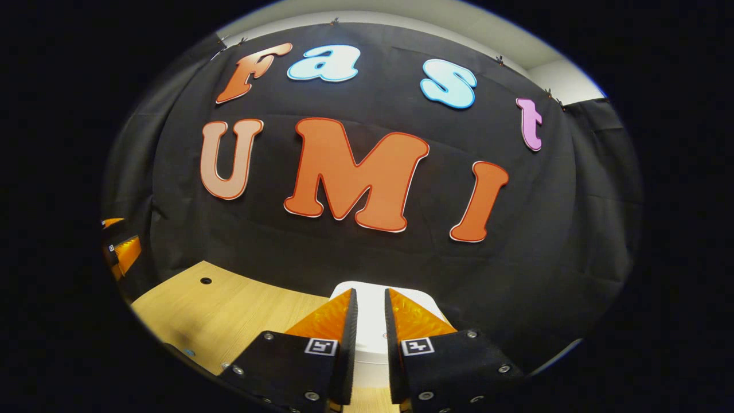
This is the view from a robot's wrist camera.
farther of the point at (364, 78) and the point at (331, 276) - The point at (331, 276).
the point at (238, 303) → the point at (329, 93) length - 74.4 centimeters.
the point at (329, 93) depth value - 37.9 centimeters.
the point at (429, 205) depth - 48.6 centimeters.
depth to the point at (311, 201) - 46.0 centimeters.
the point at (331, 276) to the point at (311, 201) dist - 27.8 centimeters.
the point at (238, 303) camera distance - 40.7 centimeters.
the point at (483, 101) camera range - 39.9 centimeters.
